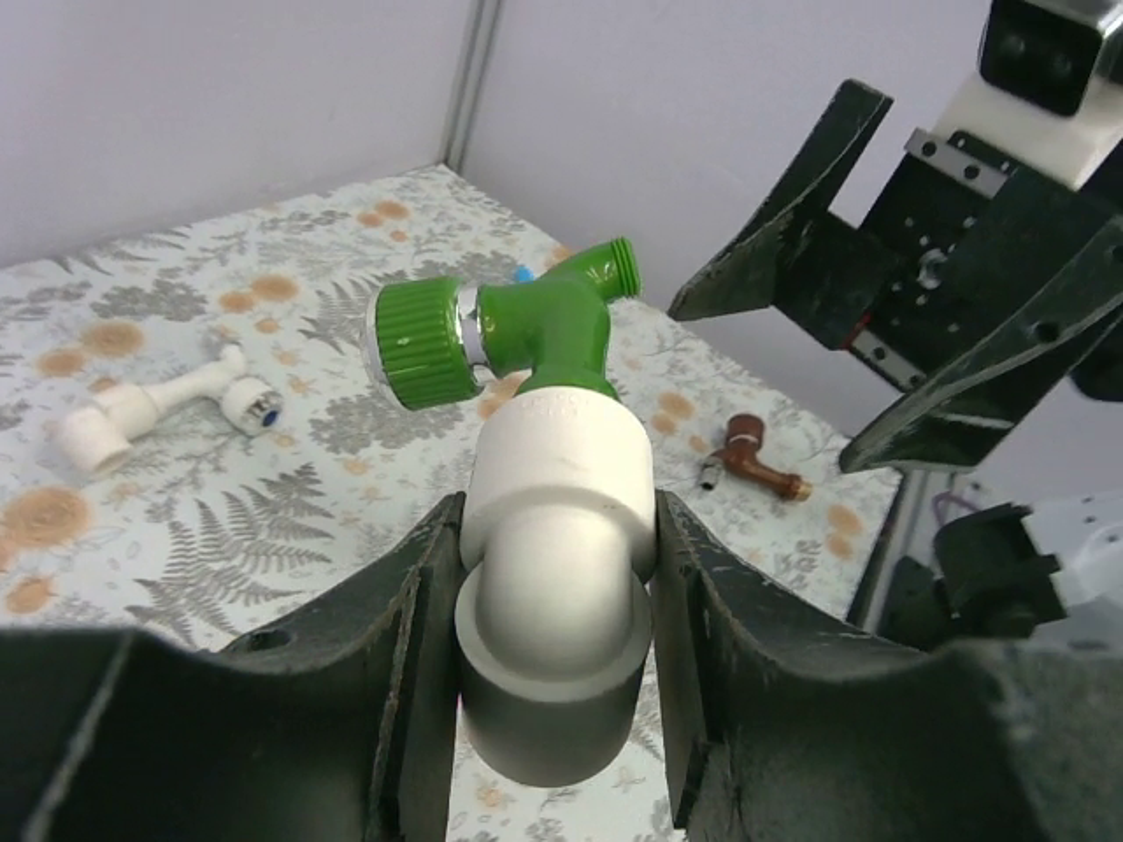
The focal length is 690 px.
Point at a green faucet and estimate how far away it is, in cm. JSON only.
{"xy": [434, 328], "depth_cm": 18.9}
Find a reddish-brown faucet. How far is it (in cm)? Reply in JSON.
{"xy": [734, 456], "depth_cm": 65.9}
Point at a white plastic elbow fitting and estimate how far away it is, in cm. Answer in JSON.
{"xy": [558, 507], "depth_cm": 11.6}
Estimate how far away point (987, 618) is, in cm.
49.3
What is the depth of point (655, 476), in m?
0.636
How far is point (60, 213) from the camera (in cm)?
57.2
